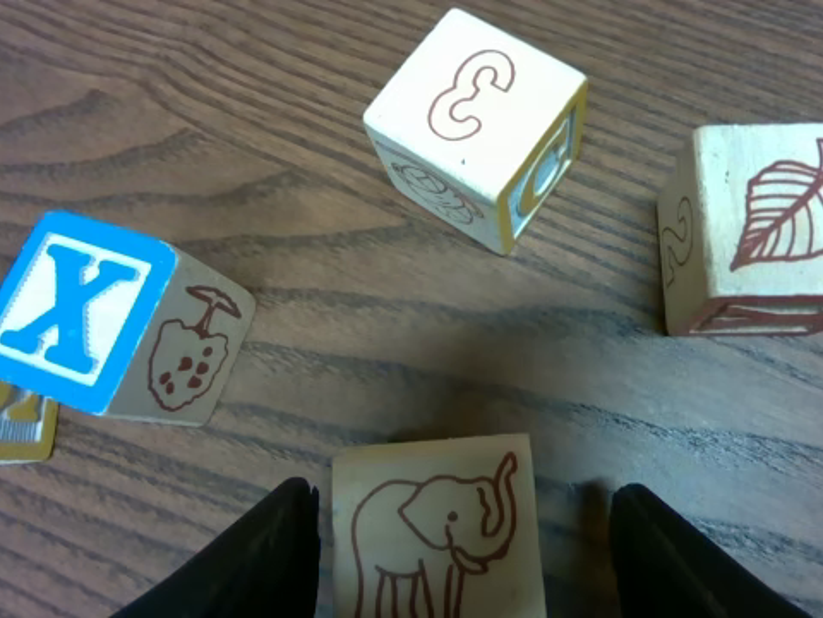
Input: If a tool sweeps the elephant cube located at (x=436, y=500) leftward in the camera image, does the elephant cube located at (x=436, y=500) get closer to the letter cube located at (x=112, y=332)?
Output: Yes
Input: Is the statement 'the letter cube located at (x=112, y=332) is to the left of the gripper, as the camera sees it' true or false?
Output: True
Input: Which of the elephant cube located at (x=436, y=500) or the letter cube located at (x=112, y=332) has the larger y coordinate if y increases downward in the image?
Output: The elephant cube
